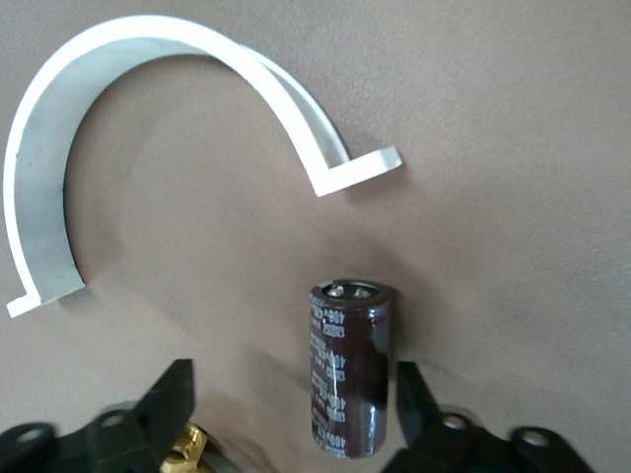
Query: How far should you strafe to line up with the dark brown capacitor at (350, 370)? Reply in plain English.
Result: About 22 millimetres right.
Query: Report the horizontal and vertical correction that brings the gripper in line with the white curved strip at (149, 55). Reply in plain English.
Result: The offset is 60 millimetres left and 140 millimetres up.
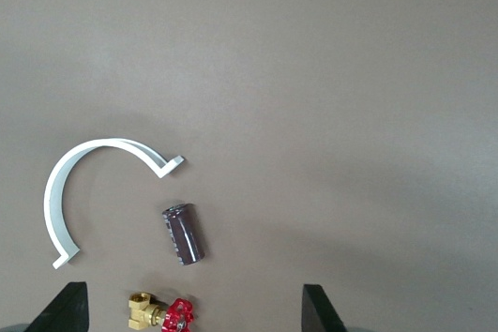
Query: How far should you strafe to line up with the white curved clip at (54, 192)? Reply in plain English.
Result: About 180 millimetres left.
